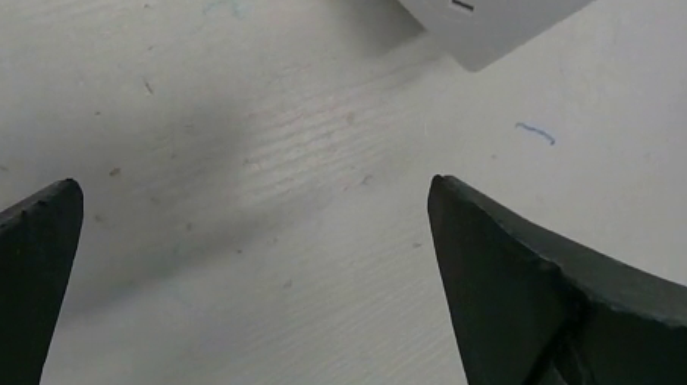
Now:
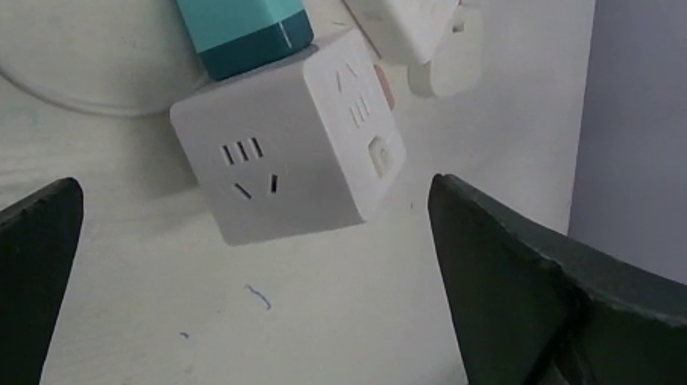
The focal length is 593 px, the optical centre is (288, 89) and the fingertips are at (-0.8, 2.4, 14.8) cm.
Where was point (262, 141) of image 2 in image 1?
out of view
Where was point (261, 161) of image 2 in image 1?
out of view
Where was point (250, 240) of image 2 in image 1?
[494, 58]
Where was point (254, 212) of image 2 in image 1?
[484, 24]
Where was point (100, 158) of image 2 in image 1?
[311, 28]
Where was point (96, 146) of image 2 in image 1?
[302, 17]
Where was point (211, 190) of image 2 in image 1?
[430, 19]
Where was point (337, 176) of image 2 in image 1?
out of view
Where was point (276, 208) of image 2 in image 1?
[507, 8]
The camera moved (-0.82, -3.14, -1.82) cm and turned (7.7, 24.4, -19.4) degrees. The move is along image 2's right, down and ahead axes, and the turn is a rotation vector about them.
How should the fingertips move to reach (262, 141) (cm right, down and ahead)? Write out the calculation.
Same point in image 1: out of view, so can't triangulate
Estimated depth: about 20.0 cm
Right of the camera = (x - centre x) * depth / focal length = (262 - 288) * 20.0 / 593 = -0.9 cm
Down from the camera = (y - centre y) * depth / focal length = (141 - 89) * 20.0 / 593 = 1.8 cm
Offset = (right, down, depth) - fingertips = (-0.9, 1.8, 20.0) - (-0.8, 2.4, 14.8) = (-0.1, -0.6, 5.2) cm
Is that point where the fingertips would close? no
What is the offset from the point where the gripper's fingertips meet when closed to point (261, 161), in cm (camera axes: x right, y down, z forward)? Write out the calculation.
Same point in image 1: out of view, so can't triangulate
Estimated depth: about 20.3 cm
Right of the camera = (x - centre x) * depth / focal length = (261 - 288) * 20.3 / 593 = -0.9 cm
Down from the camera = (y - centre y) * depth / focal length = (161 - 89) * 20.3 / 593 = 2.5 cm
Offset = (right, down, depth) - fingertips = (-0.9, 2.5, 20.3) - (-0.8, 2.4, 14.8) = (-0.1, 0.1, 5.5) cm
Is that point where the fingertips would close? no
